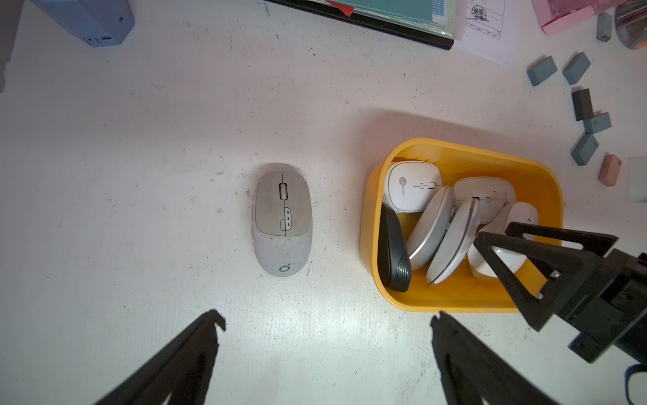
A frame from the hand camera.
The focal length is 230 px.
| 3D dist the storage box at x=463, y=294 to the black mouse at x=394, y=265 | 10.5 centimetres |
| the white mouse at x=281, y=211 est. width | 6.0 centimetres |
| the black mouse at x=394, y=265 camera depth | 23.2 centimetres |
